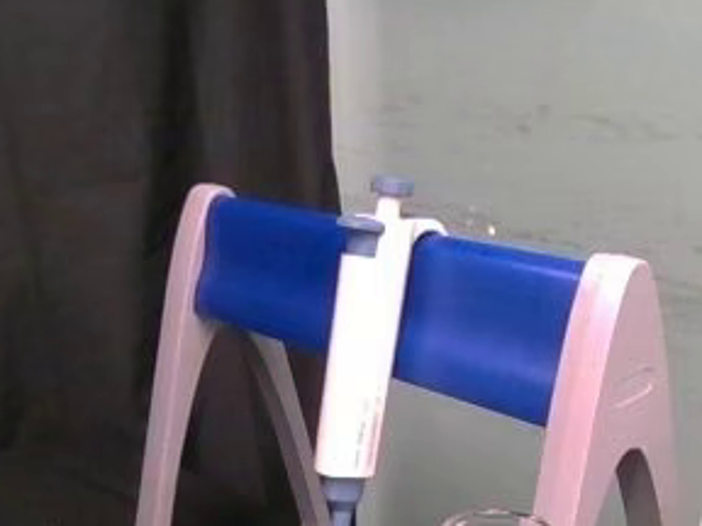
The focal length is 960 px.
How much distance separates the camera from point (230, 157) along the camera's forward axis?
934 millimetres

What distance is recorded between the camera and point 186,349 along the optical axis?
575 millimetres

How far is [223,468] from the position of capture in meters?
1.02

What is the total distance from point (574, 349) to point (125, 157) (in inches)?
23.94

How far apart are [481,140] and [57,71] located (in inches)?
14.68

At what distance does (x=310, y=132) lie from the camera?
965 mm

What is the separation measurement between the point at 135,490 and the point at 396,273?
1.503ft

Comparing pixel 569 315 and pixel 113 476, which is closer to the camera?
pixel 569 315

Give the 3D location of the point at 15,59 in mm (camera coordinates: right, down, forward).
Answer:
(-273, -164, 827)

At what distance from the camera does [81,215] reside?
87.9 cm

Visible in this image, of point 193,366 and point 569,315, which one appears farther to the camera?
point 193,366

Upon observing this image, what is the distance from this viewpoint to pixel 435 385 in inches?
17.08

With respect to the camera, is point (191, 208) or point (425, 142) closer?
point (191, 208)

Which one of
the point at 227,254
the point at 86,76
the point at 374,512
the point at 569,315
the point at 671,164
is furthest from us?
the point at 374,512

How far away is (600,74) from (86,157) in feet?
1.47

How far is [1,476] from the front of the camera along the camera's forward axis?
826 millimetres

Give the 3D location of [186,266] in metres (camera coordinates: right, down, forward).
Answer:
(-0.095, 0.003, 0.572)

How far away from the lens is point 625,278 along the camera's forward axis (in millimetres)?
366

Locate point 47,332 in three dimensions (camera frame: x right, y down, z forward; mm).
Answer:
(-274, 65, 888)

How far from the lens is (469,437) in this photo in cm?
98.6

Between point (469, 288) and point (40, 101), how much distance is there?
542 mm

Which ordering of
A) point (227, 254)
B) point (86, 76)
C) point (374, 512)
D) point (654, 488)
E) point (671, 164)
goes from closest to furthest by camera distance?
point (654, 488), point (227, 254), point (671, 164), point (86, 76), point (374, 512)

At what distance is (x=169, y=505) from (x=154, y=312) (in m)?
0.36
